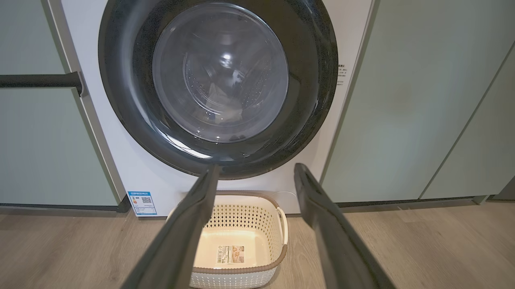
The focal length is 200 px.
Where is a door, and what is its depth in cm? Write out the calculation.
Pixel: (314, 80)
Edges: (105, 90), (334, 90)
Size in pixels = 334 - 105 = 229 px
True size ~ 47.9 cm
Depth = focal length * true size / size in pixels = 200 * 47.9 / 229 = 41.8 cm
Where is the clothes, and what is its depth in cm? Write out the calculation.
Pixel: (219, 106)
Edges: (220, 88), (226, 121)
Size in pixels = sqrt((226 - 220)**2 + (121 - 88)**2) = 34 px
True size ~ 8.3 cm
Depth = focal length * true size / size in pixels = 200 * 8.3 / 34 = 48.8 cm
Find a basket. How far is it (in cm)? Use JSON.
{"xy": [242, 216], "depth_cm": 64.6}
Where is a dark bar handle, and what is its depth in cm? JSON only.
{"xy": [40, 80], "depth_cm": 41.3}
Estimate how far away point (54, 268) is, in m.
0.54
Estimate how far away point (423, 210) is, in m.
0.80
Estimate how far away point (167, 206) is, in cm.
64.4
